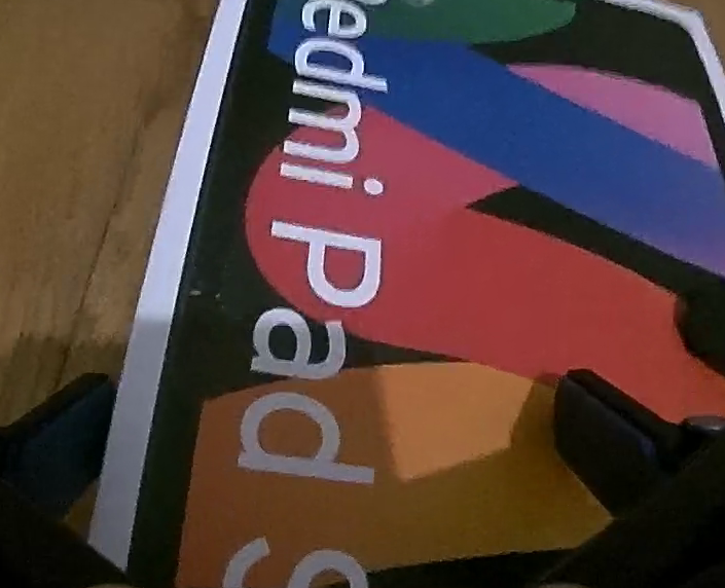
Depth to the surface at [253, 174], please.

17.0 cm

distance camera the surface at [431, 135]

18.6 cm

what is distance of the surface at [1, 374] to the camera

19.2 cm

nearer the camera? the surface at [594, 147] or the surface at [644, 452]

the surface at [644, 452]

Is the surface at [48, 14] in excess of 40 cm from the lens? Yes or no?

no

